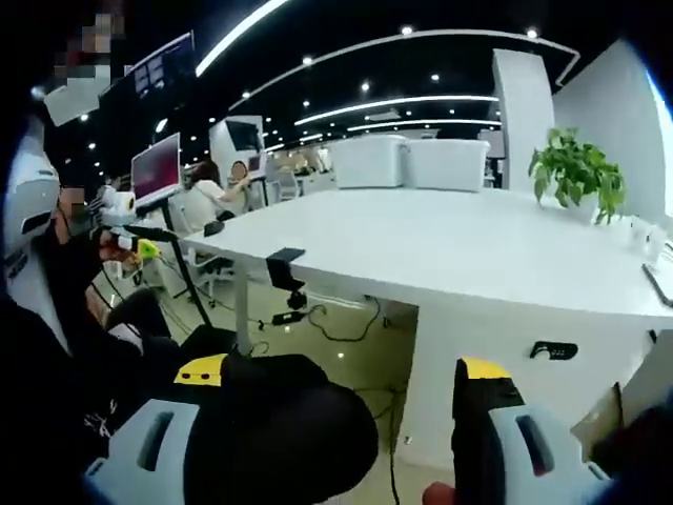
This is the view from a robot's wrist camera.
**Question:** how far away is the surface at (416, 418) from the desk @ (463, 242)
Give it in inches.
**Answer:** 13.8

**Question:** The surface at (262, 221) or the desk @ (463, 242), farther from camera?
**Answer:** surface at (262, 221)

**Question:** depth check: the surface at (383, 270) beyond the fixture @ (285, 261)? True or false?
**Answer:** false

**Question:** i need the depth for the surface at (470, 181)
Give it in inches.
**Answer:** 34.0

